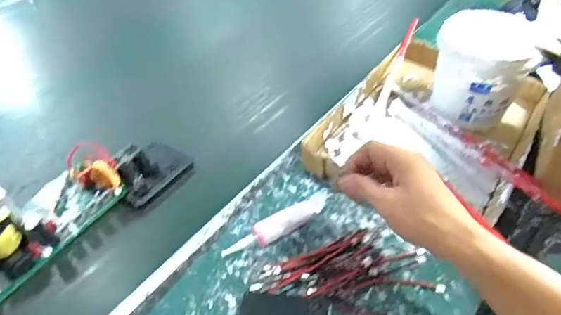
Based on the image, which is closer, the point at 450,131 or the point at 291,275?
the point at 291,275

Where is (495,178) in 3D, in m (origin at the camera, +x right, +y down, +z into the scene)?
(0.264, 0.025, 0.525)

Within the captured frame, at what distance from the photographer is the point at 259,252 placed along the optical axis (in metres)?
0.478

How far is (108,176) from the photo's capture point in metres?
0.536

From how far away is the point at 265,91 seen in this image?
231.9 cm

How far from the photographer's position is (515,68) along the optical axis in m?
0.517

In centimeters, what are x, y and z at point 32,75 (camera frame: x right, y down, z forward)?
(-89.2, -29.5, 158.7)

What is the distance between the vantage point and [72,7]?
5.535ft

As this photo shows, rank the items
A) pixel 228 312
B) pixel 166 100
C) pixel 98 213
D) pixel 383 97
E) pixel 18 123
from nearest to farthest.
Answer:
pixel 228 312 < pixel 98 213 < pixel 383 97 < pixel 18 123 < pixel 166 100

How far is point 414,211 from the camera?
351mm

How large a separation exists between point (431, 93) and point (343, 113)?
0.139 m

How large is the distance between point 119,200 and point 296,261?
0.239 metres

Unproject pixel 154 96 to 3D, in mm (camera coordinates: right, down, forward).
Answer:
(-591, -285, 2051)

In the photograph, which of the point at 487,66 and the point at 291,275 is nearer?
the point at 291,275

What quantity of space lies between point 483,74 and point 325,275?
316 mm

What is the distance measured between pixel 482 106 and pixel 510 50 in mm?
79

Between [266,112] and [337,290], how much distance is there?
1.989 m

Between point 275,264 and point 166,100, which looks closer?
point 275,264

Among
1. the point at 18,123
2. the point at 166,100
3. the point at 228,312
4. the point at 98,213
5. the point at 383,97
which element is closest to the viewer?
the point at 228,312

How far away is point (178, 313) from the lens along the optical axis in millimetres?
432

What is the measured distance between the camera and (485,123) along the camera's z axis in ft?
1.906

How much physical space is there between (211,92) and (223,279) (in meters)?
1.810

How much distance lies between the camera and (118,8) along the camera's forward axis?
5.961ft
